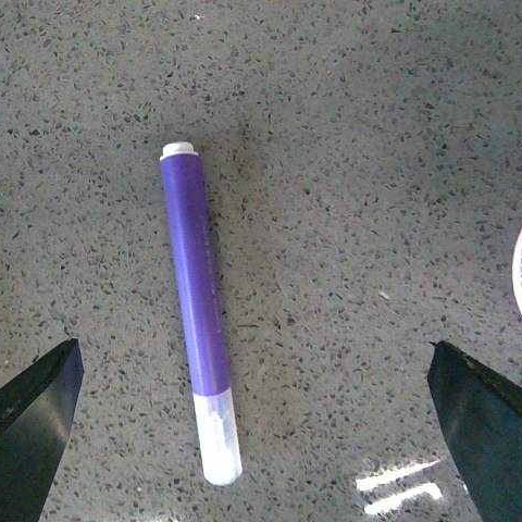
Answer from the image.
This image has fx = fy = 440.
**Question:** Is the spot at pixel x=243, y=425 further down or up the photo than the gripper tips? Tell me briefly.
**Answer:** In the photo, the spot at pixel x=243, y=425 appears further down.

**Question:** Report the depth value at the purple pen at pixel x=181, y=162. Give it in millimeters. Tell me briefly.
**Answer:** Maybe 164mm.

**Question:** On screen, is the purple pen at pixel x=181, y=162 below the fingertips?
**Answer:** No.

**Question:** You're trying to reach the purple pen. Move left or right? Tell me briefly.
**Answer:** From what I can see, left.

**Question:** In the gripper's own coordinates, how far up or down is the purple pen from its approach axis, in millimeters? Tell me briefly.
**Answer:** Shift 22mm up to line up.

